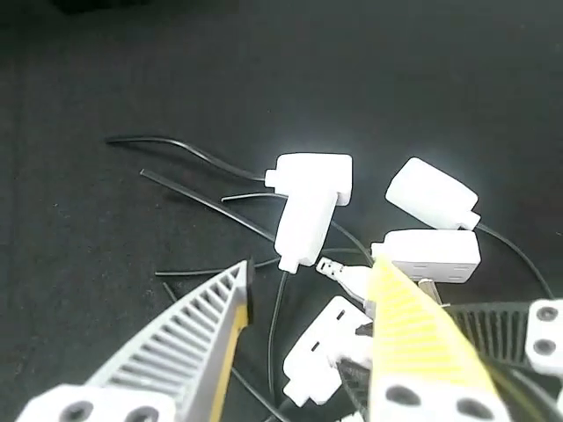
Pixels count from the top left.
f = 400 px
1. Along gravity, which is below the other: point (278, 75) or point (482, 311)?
point (278, 75)
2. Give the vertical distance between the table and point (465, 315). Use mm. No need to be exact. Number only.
88
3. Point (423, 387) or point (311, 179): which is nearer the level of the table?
point (311, 179)
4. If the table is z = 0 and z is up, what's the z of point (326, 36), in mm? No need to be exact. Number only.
0
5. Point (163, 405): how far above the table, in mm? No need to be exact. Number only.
150
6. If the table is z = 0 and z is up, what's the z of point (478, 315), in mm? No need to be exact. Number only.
92
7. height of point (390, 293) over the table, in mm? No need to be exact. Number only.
129
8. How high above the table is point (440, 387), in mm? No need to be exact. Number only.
147
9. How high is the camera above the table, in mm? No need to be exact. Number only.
229
